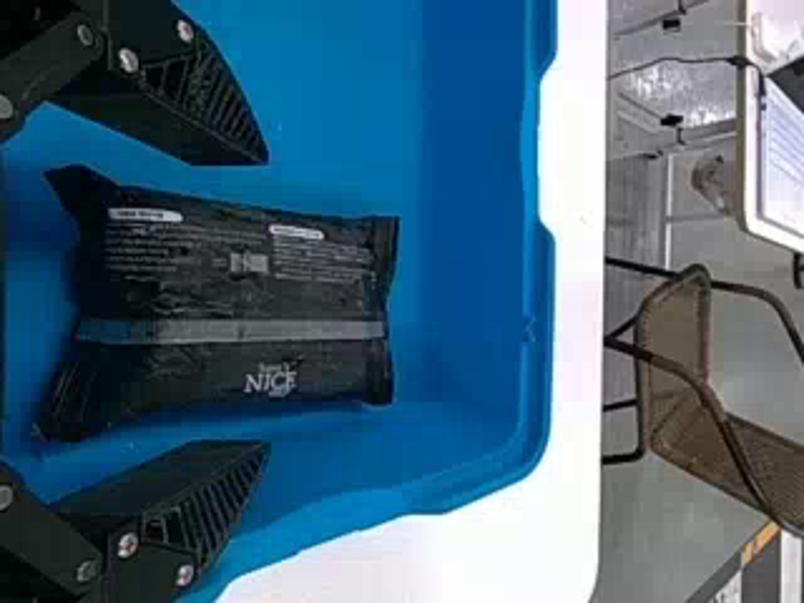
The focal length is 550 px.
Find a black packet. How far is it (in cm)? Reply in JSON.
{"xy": [234, 292], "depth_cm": 19.1}
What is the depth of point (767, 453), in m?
1.362
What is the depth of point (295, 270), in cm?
21.0
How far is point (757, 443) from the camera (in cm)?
138.6
